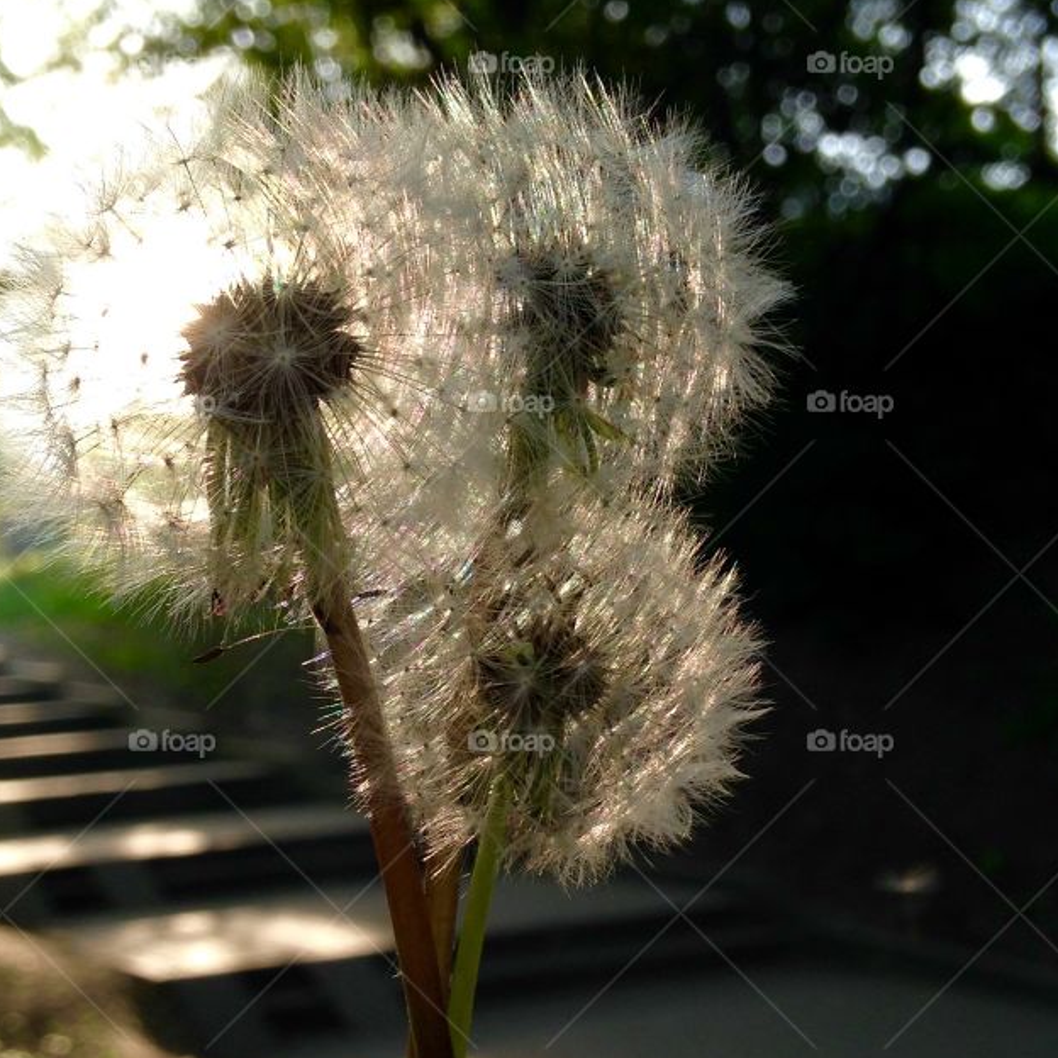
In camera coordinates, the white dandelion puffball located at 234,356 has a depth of 207 millimeters.
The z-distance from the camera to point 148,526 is 222 millimeters.
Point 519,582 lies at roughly 211 millimeters from the camera.
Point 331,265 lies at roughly 210 millimeters from the camera.
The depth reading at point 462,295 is 211 millimeters.
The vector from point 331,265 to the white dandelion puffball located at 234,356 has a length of 13 millimeters.
